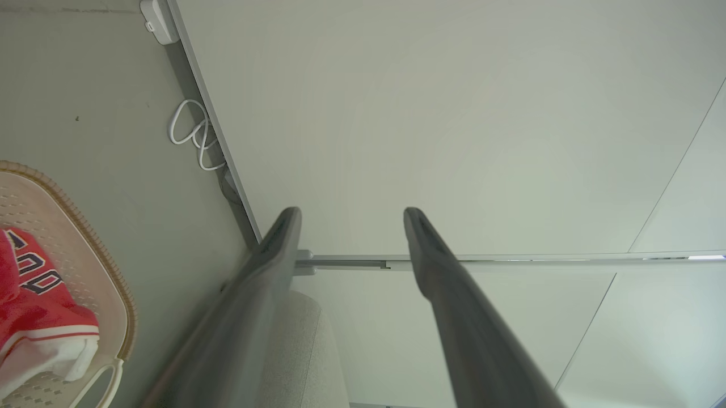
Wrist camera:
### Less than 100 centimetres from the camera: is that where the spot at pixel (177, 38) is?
yes

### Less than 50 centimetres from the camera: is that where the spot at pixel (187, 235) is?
no

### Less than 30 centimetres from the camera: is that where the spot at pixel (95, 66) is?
no

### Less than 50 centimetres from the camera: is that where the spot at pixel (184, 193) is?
no

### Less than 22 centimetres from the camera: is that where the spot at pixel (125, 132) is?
no

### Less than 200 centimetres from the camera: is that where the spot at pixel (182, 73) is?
yes

